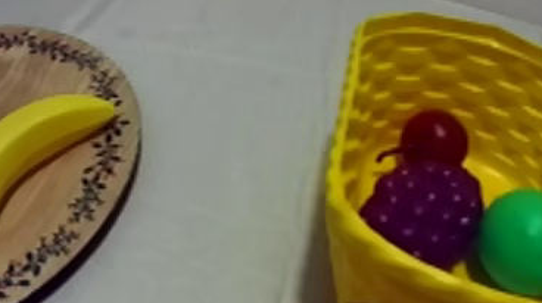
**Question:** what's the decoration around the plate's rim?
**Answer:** dark leafy vine pattern

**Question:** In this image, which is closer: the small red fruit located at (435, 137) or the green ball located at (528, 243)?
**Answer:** green ball

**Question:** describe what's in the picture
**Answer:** A toy banana lies on a round wooden plate at left, and a yellow basket at right holds a dark red fruit, a purple bumpy fruit and a green round object, all on a pale cloth.

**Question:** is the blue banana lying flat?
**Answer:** the banana is yellow, not blue

